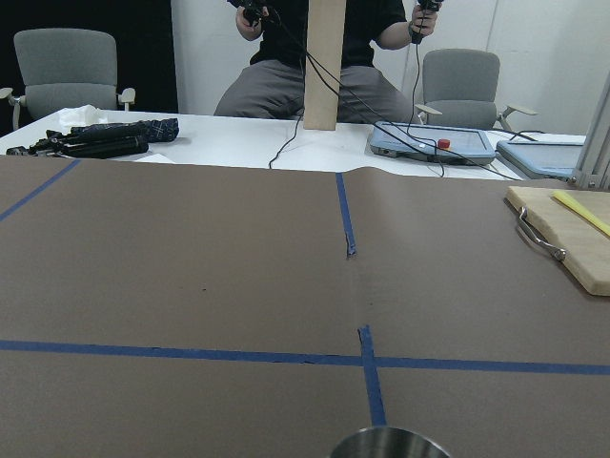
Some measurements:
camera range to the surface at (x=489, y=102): 235.0 cm
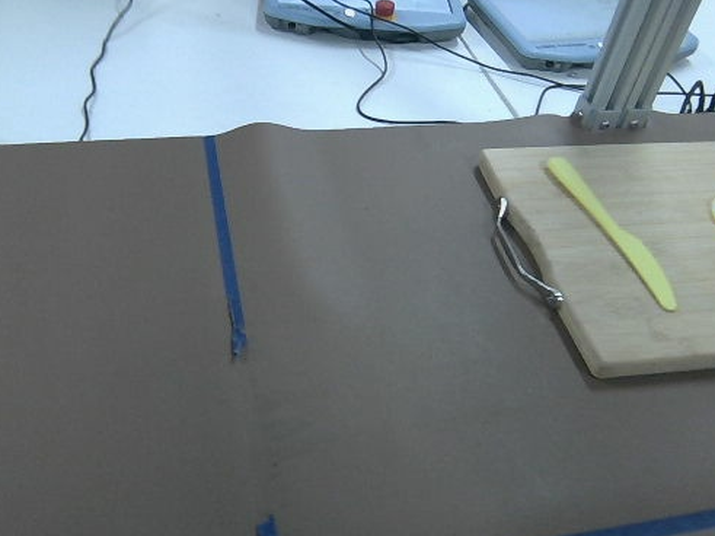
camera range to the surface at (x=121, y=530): 35.6 cm
